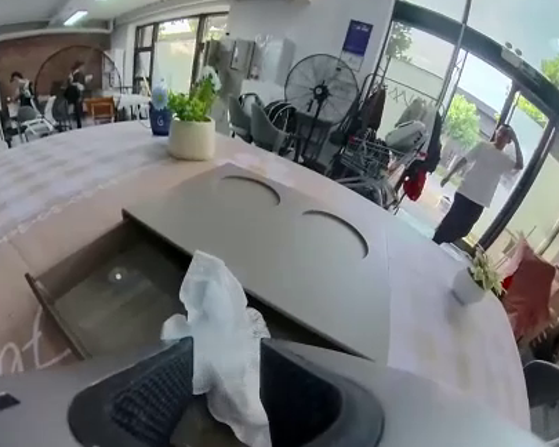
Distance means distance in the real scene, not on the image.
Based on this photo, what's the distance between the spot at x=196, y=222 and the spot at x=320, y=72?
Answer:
Roughly 3013 mm
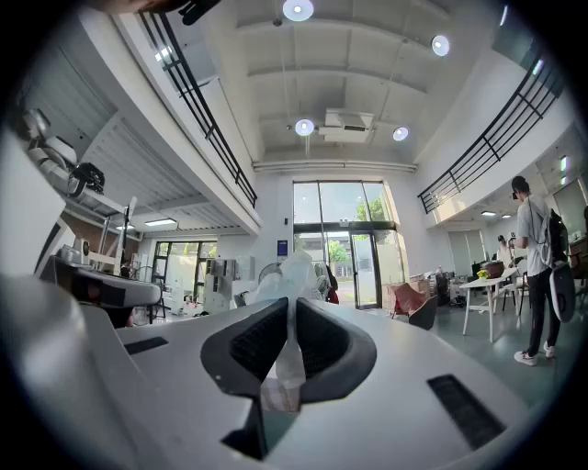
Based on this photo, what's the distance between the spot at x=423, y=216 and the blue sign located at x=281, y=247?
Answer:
Roughly 5352 mm
